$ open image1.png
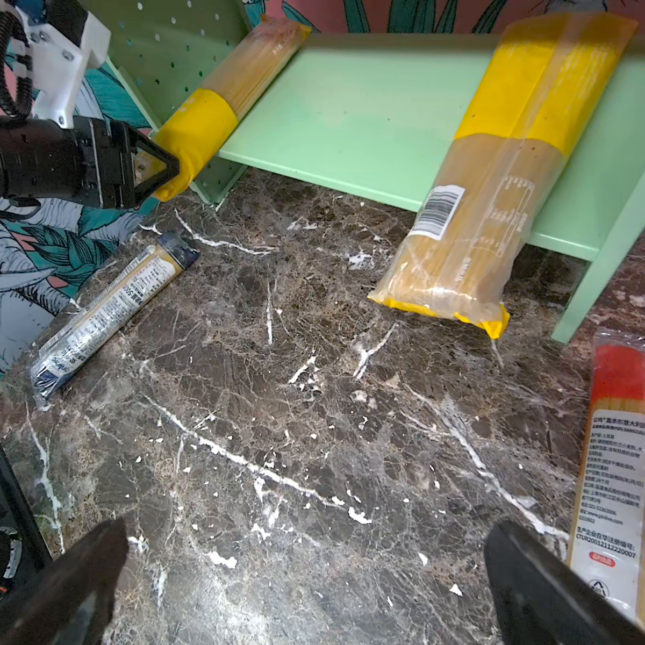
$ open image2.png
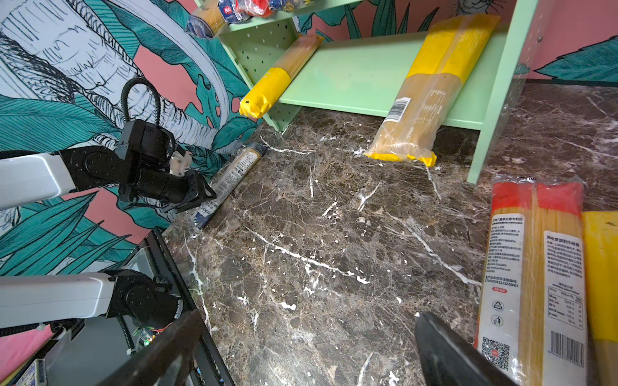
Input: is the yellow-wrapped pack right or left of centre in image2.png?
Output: right
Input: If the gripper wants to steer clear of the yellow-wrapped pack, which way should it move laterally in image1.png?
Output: right
